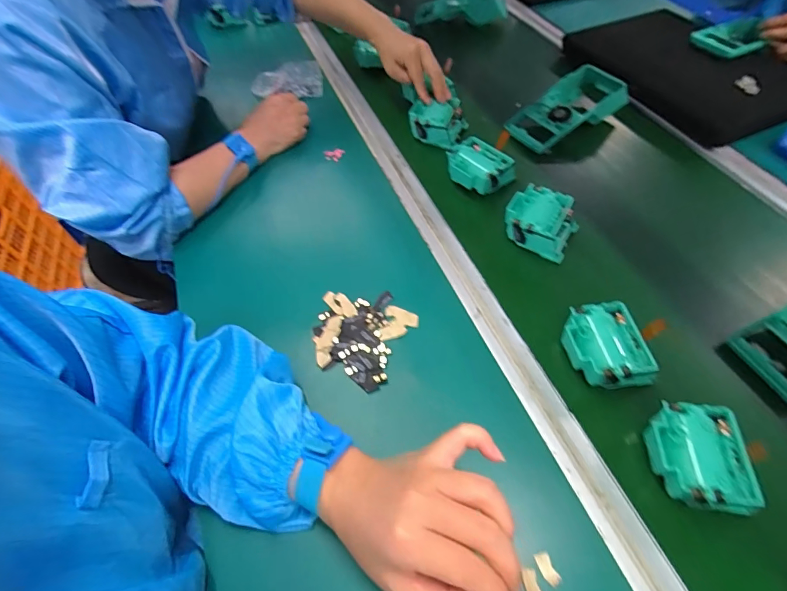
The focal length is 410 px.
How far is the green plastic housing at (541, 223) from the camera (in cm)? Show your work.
Edge pixels: (510, 200), (576, 232)
True size ~ 9.0 cm
Apparent size = sqrt((576 - 510)**2 + (232 - 200)**2) = 73 px
Distance from the camera = focal length * true size / apparent size = 410 * 9.0 / 73 = 50.5 cm
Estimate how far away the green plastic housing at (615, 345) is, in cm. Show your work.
Edge pixels: (561, 344), (647, 344)
True size ~ 8.3 cm
Apparent size = 647 - 561 = 86 px
Distance from the camera = focal length * true size / apparent size = 410 * 8.3 / 86 = 39.6 cm
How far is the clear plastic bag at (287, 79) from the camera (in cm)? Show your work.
Edge pixels: (252, 82), (323, 79)
True size ~ 12.2 cm
Apparent size = sqrt((323 - 252)**2 + (82 - 79)**2) = 71 px
Distance from the camera = focal length * true size / apparent size = 410 * 12.2 / 71 = 70.5 cm
